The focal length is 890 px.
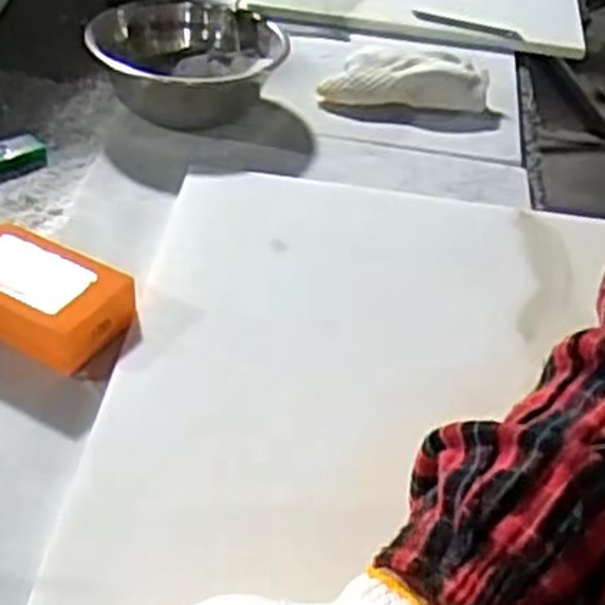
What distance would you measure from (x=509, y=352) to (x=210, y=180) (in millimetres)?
232

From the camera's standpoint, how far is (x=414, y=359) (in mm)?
488

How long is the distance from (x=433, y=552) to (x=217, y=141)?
1.404 ft

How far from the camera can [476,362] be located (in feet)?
1.59

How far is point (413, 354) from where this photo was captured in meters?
0.49

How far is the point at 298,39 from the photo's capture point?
0.81m

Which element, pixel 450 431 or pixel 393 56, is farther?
pixel 393 56

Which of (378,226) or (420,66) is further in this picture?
(420,66)

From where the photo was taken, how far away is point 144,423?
43.5cm

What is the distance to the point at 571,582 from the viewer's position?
0.933 ft

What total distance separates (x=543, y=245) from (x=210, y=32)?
1.127ft

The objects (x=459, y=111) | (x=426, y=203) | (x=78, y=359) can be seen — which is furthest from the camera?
(x=459, y=111)

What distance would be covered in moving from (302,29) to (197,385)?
19.11 inches

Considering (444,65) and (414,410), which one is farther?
(444,65)

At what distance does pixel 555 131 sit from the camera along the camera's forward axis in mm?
2293

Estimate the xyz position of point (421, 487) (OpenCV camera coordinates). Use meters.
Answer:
(0.047, 0.074, 0.355)

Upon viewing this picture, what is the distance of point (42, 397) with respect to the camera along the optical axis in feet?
1.47

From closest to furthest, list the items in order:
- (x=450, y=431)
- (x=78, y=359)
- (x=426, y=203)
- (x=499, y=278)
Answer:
1. (x=450, y=431)
2. (x=78, y=359)
3. (x=499, y=278)
4. (x=426, y=203)

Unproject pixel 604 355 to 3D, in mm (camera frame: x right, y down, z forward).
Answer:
(109, 19, 328)

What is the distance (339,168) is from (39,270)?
0.815 ft

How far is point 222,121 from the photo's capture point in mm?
682

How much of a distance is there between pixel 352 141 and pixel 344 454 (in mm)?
316

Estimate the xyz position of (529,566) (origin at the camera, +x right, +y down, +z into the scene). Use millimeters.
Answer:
(72, 84, 282)
